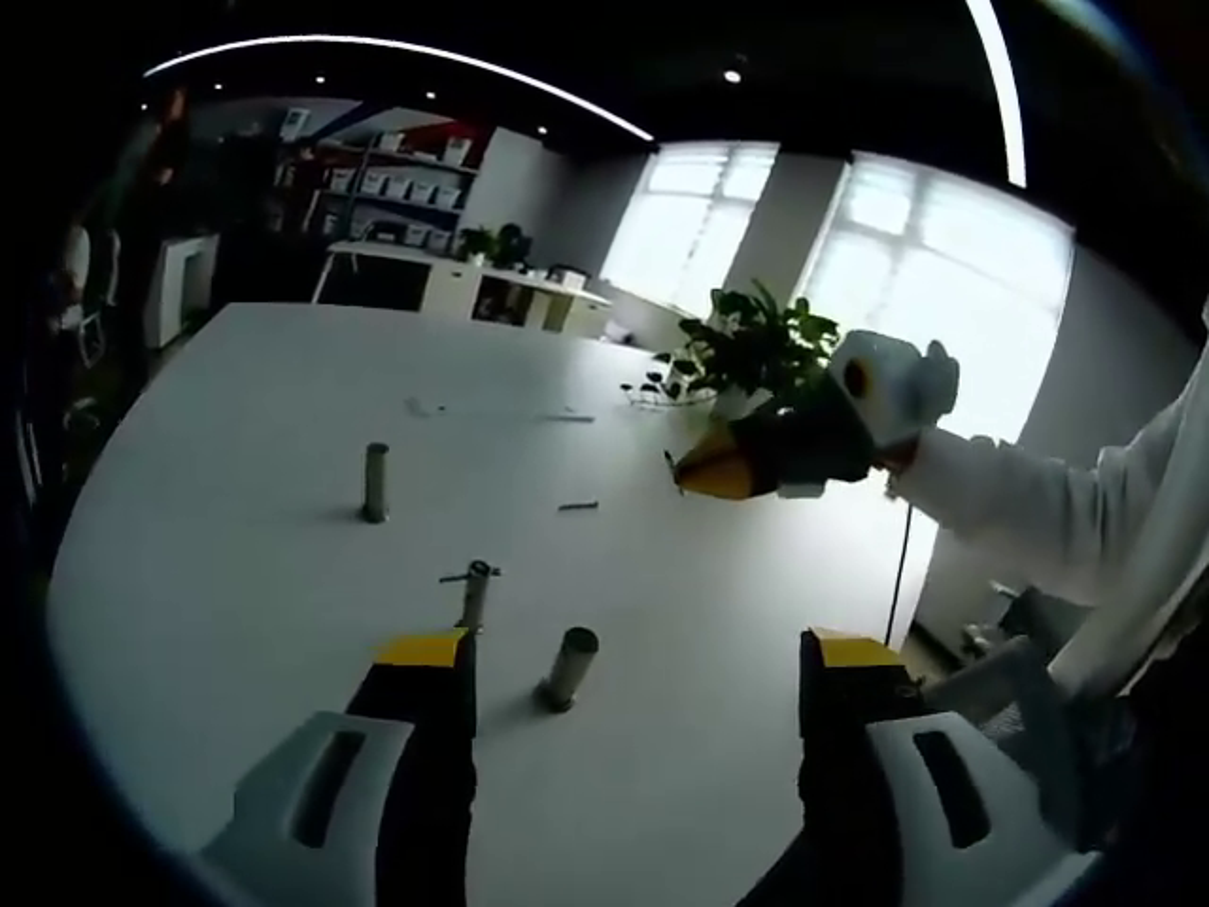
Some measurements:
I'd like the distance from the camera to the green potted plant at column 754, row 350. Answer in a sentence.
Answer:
From the viewpoint of this photo, the green potted plant at column 754, row 350 is 0.838 metres away.
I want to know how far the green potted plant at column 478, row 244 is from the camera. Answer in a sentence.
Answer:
From where the picture was taken, the green potted plant at column 478, row 244 is about 2.820 metres away.
